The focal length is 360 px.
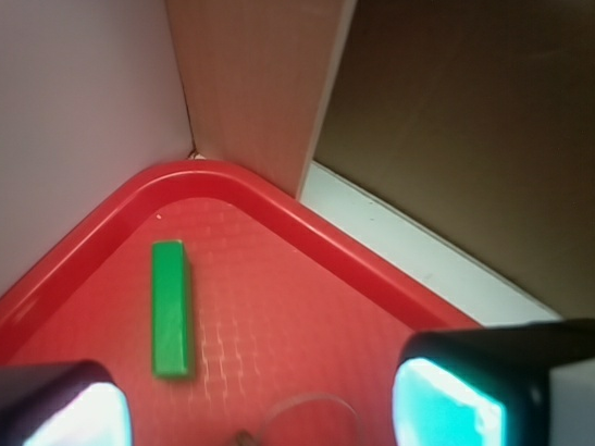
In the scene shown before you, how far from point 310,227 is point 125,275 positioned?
0.10m

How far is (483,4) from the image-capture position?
127 millimetres

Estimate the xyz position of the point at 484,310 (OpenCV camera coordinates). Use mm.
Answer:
(108, 50, 208)

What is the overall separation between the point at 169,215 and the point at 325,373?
122 millimetres

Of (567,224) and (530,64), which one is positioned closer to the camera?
(530,64)

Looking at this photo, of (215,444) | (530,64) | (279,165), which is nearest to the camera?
(530,64)

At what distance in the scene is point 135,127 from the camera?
178 mm

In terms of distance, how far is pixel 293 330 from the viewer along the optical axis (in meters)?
0.18

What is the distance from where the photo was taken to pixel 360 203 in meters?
0.23

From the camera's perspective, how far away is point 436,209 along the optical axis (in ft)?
0.69

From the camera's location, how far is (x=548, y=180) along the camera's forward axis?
0.525 feet

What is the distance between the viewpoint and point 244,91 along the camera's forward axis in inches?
6.27

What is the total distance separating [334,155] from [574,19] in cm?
13.6

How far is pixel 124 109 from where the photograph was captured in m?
0.17

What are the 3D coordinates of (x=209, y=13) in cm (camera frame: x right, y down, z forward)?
(-3.4, -8.1, 13.7)

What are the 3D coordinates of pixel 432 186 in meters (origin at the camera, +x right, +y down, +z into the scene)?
(0.074, -0.020, 0.202)

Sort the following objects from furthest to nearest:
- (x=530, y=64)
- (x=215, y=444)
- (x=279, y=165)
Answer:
(x=279, y=165)
(x=215, y=444)
(x=530, y=64)

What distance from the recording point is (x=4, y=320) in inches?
6.07

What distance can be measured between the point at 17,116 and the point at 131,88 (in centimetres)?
5.2

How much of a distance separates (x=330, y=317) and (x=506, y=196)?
0.346ft

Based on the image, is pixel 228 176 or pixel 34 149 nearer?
pixel 34 149

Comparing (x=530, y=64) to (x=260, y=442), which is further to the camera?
(x=260, y=442)

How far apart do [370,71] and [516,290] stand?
154mm
